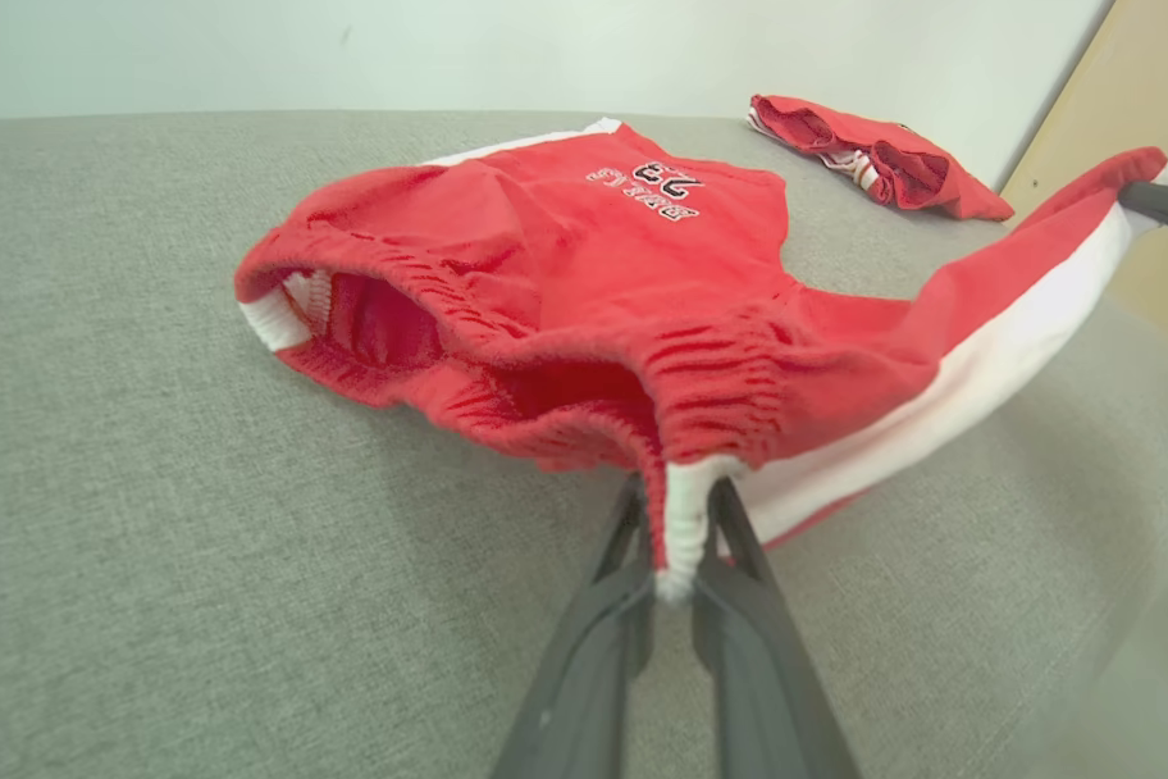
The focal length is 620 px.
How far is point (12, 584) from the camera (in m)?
0.14
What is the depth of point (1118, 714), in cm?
70.2
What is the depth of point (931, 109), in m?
1.00
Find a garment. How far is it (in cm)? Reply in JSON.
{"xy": [900, 169], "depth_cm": 46.5}
